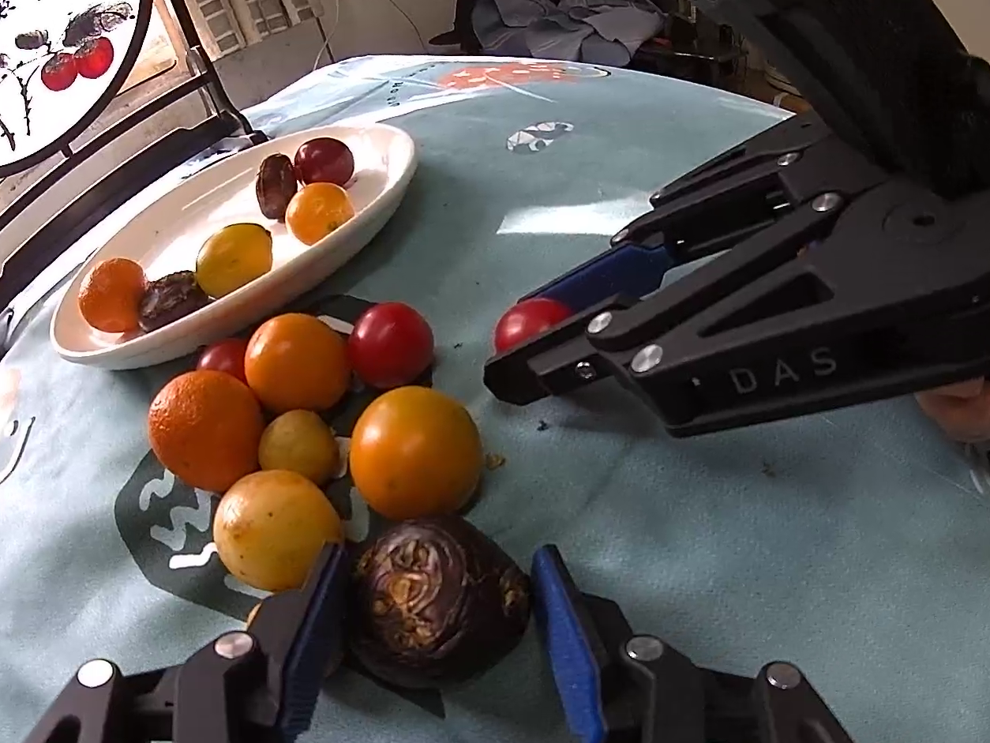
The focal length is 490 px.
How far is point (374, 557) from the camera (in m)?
0.12
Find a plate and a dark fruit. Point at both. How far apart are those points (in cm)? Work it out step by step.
Plate: at (391, 191), depth ≈ 20.6 cm
Dark fruit: at (439, 602), depth ≈ 10.2 cm
Offset in the image plane ≈ 15.1 cm
Depth offset = 20.6 - 10.2 = 10.4 cm
Straight-line distance = sqrt(offset in the image plane^2 + depth offset^2) = sqrt(15.1^2 + 10.4^2) = 18.3 cm
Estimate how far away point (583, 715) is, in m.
0.07
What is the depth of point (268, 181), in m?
0.25
